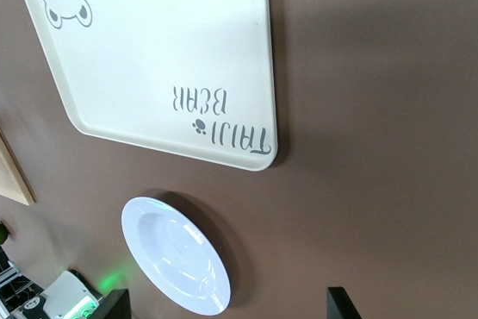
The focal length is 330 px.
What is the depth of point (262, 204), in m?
0.399
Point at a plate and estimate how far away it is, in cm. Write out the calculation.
Location: (174, 253)
Opposite edges: (125, 205), (226, 306)
Span in the image = √((226 - 125)² + (306 - 205)²) = 143 px
Physical span ≈ 21.6 cm
Distance = focal length × physical span / span in the image = 330 × 21.6 / 143 = 49.8 cm
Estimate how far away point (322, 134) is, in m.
0.313
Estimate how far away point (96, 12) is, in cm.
40.1
